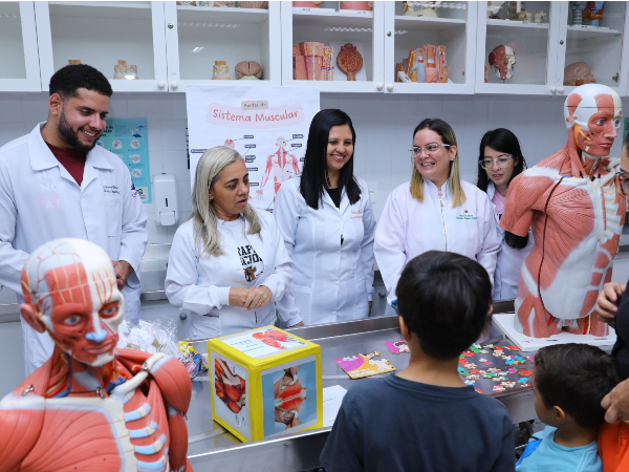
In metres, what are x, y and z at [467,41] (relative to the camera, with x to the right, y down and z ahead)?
(0.84, -1.07, 3.00)

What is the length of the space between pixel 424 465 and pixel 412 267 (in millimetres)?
351

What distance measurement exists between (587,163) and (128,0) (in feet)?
6.93

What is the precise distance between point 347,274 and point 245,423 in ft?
4.57

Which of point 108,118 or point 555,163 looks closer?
point 555,163

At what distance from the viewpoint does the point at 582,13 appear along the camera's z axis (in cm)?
322

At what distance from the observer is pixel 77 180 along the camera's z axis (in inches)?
84.6

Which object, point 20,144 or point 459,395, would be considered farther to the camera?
point 20,144

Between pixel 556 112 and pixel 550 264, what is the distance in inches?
96.2

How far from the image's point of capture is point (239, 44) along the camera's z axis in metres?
2.97

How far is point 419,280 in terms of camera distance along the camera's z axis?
966 millimetres

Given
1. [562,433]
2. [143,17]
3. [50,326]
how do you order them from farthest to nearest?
1. [143,17]
2. [562,433]
3. [50,326]

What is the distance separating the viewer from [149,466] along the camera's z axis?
2.90 feet

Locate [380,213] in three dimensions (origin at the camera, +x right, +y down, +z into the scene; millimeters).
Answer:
(422, -145, 3532)

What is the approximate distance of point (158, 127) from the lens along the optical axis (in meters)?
3.05

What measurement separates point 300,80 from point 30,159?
135 cm

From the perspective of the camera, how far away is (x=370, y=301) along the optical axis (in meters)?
2.74

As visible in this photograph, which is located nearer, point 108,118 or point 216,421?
point 216,421

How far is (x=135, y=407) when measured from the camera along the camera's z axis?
889 millimetres

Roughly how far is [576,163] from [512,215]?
0.83 ft

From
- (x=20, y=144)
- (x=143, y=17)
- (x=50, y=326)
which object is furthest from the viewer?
(x=143, y=17)

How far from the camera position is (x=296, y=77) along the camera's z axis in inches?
113

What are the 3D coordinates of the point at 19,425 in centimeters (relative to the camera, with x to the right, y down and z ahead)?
(-42, 27, 80)
